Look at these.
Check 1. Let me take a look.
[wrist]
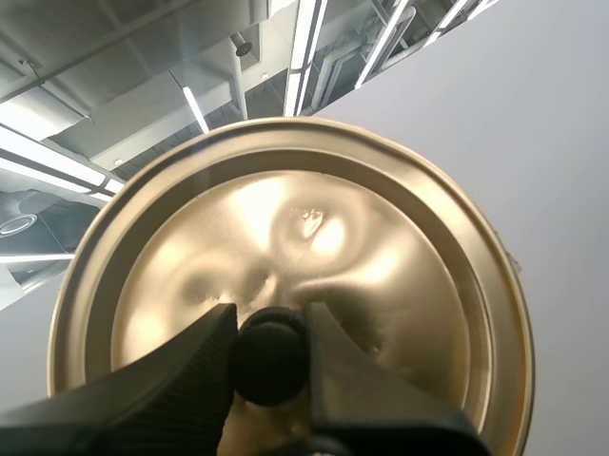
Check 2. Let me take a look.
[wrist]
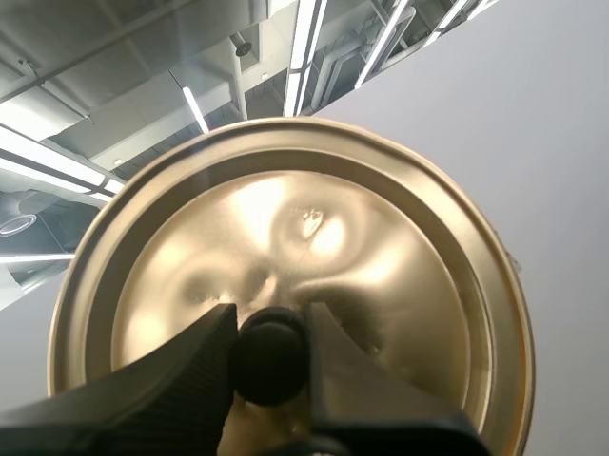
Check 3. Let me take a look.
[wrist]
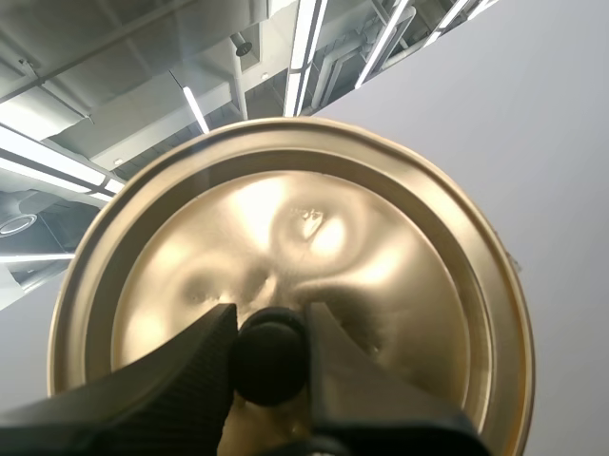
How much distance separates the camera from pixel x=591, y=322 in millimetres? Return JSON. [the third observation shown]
{"result_mm": 411}
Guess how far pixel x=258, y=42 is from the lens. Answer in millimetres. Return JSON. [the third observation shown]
{"result_mm": 2645}
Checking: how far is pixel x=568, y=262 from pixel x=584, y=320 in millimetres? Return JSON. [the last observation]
{"result_mm": 70}
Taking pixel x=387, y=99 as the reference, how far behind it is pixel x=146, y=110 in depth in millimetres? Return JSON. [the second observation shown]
{"result_mm": 2207}
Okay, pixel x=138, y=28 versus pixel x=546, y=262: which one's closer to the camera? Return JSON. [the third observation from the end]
{"result": "pixel x=546, y=262"}
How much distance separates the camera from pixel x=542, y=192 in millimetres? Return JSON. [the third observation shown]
{"result_mm": 402}
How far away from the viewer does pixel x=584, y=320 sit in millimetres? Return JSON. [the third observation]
{"result_mm": 410}
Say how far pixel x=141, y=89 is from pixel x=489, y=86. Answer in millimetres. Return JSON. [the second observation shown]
{"result_mm": 2497}
